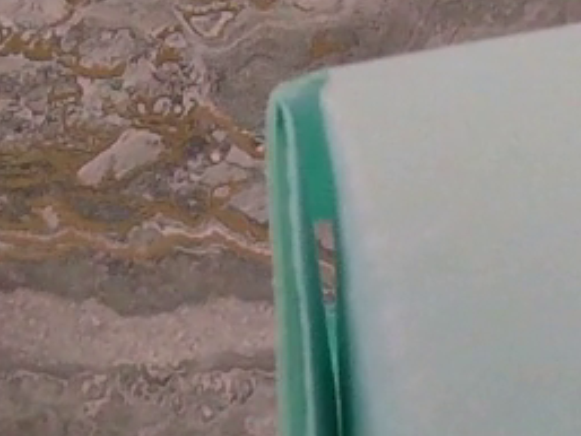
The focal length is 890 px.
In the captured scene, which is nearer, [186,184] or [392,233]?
[392,233]

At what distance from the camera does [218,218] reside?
0.540ft

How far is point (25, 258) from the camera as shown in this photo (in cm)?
16.5

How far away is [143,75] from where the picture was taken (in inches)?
6.96

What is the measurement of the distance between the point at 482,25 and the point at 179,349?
0.084 metres

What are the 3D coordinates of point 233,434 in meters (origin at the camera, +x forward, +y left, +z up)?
(0.150, 0.010, -0.037)

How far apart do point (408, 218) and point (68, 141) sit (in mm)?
129

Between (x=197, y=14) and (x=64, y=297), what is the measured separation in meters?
0.061

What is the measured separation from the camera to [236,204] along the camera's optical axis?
0.165m

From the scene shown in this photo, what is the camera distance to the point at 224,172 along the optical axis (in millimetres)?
168

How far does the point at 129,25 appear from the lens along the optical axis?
0.594 ft

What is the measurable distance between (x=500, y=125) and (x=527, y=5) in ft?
0.418

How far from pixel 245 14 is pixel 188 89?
0.019 metres

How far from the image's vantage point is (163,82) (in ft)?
0.577

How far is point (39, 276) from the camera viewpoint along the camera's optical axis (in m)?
0.163

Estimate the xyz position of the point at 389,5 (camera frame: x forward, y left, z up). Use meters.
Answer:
(0.178, -0.020, 0.041)

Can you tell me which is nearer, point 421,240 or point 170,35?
point 421,240

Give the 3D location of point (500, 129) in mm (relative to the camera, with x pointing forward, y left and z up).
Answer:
(57, -14, 6)

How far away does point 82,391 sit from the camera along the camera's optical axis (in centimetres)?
15.5

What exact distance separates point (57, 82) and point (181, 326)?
55 mm

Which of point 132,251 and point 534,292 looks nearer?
point 534,292
